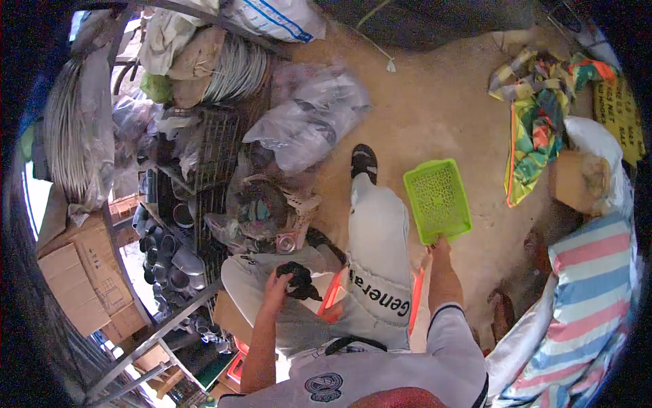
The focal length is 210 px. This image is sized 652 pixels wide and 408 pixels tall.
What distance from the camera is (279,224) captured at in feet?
2.65

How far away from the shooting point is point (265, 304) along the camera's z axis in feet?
1.50

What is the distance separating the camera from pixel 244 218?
82.1cm

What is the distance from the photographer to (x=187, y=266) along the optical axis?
2.976ft

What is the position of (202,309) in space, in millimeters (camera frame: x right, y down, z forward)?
(-837, 658, 1046)

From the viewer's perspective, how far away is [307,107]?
0.65 m

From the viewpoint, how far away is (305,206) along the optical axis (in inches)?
33.68

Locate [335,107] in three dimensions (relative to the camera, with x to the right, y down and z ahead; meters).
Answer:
(0.012, -0.348, 0.672)

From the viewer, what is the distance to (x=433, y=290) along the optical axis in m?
0.46

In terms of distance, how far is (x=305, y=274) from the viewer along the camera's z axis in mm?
561

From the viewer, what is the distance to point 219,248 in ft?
2.87

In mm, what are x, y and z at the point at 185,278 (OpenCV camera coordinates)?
(-842, 410, 938)
